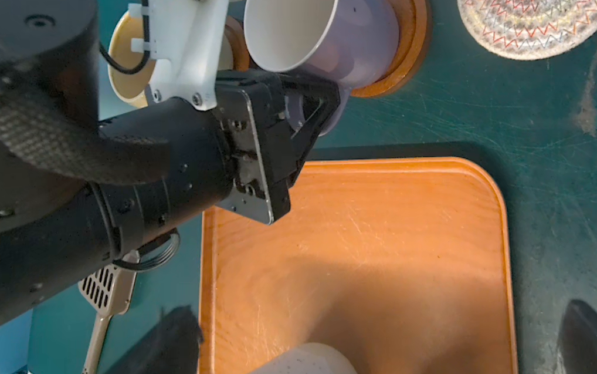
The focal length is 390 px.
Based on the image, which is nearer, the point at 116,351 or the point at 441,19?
the point at 441,19

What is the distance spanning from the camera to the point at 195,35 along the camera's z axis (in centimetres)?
19.7

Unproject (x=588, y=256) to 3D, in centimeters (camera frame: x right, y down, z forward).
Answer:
(17.7, 4.0, 22.6)

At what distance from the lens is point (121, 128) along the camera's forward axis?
180 millimetres

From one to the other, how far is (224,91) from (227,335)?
30.8 cm

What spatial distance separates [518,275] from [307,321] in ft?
0.610

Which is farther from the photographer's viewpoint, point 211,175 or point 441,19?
point 441,19

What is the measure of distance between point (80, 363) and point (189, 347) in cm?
62.5

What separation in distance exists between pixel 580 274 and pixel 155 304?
0.454 metres

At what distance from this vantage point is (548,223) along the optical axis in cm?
23.9

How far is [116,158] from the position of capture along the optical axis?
0.138 meters

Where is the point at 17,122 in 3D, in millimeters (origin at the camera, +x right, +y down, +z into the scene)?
(-73, -18, 119)

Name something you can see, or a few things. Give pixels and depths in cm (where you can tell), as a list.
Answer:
- dark brown wooden coaster [404, 31]: 28.6 cm
- lavender mug [322, 20]

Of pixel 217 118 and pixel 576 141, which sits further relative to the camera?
pixel 576 141

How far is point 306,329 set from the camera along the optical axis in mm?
374

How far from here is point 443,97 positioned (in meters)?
0.280

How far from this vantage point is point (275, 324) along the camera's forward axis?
400 mm

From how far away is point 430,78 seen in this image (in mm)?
285
